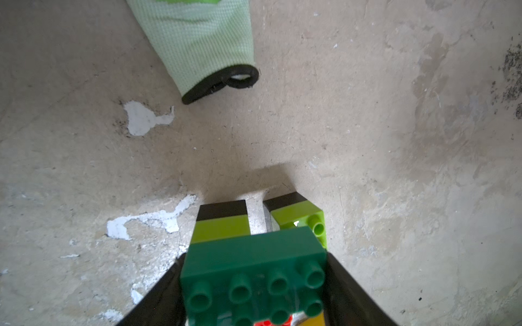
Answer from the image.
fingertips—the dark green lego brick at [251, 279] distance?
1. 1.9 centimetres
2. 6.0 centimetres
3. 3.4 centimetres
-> 1. 1.9 centimetres
